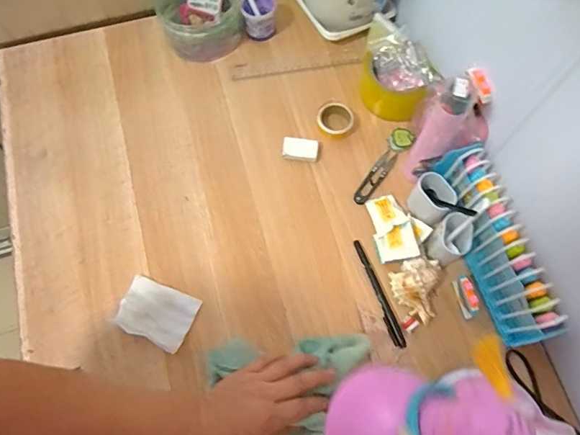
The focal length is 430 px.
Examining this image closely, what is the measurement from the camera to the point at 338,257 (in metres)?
0.55

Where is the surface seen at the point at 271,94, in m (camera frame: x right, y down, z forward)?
(-0.026, -0.179, 0.633)

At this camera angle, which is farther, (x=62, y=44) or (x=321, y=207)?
(x=62, y=44)

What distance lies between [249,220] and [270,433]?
256mm

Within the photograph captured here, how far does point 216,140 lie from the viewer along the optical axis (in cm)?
61.6

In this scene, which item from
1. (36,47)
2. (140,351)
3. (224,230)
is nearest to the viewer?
(140,351)

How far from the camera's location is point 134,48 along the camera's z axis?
676 mm

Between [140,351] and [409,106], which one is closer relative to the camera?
[140,351]

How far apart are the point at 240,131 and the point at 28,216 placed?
0.30 metres

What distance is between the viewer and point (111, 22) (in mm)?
685

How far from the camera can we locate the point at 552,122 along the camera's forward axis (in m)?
0.42

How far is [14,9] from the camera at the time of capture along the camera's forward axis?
643mm

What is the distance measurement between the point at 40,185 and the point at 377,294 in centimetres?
47.3

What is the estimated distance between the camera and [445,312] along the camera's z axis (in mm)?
524

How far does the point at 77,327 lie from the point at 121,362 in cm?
7.5

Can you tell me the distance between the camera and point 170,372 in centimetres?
49.6

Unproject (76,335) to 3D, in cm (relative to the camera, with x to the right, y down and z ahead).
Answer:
(-25.5, 14.2, 52.6)

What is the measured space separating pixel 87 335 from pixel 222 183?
9.85 inches

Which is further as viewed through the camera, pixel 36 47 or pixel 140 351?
pixel 36 47

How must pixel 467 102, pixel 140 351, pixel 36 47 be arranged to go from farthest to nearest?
1. pixel 36 47
2. pixel 140 351
3. pixel 467 102

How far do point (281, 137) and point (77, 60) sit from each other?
0.34 meters

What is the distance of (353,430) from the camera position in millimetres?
307

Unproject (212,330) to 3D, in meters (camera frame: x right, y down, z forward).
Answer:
(-0.093, 0.136, 0.523)
